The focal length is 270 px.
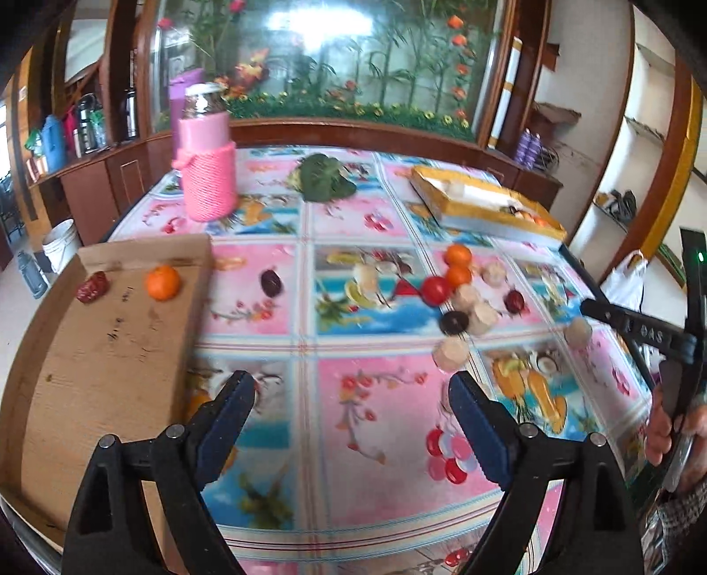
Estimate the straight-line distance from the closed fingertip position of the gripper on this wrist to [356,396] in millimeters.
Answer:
70

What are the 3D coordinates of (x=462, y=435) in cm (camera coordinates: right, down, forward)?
(8.2, 10.3, 17.2)

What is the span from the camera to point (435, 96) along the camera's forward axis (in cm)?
109.9

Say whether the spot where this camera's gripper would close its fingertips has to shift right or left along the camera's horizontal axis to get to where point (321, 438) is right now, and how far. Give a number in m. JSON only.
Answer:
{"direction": "left", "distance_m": 0.020}

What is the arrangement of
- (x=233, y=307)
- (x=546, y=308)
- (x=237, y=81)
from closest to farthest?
(x=233, y=307)
(x=546, y=308)
(x=237, y=81)

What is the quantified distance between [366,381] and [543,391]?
0.18 meters

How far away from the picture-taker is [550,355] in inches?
9.29

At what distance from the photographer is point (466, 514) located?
0.13 m

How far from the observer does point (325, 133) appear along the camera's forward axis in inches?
43.69

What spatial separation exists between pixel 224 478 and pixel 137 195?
1.56 meters

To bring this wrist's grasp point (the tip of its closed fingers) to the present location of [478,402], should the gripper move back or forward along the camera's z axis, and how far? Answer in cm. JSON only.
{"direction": "back", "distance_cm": 4.8}

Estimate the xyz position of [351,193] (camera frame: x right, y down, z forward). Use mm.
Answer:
(-2, -171, 422)

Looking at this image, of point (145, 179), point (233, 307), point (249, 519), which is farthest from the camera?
point (145, 179)

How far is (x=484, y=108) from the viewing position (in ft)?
3.61

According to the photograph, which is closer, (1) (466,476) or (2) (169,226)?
(1) (466,476)

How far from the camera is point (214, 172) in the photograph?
28.0 centimetres

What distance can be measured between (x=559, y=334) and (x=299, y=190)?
16.95 inches

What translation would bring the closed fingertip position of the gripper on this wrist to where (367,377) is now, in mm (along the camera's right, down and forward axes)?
(12, 26, 71)

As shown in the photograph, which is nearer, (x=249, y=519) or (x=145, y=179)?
(x=249, y=519)

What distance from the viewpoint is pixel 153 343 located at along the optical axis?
0.18 metres

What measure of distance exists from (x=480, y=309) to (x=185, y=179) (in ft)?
1.24

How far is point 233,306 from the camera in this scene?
233mm

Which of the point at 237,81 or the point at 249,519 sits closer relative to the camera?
the point at 249,519

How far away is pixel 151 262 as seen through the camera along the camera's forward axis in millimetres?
243

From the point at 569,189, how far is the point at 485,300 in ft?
5.38

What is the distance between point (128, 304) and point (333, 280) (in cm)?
21.9

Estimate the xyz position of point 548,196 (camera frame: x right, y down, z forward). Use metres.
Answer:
(1.227, -0.631, 1.286)
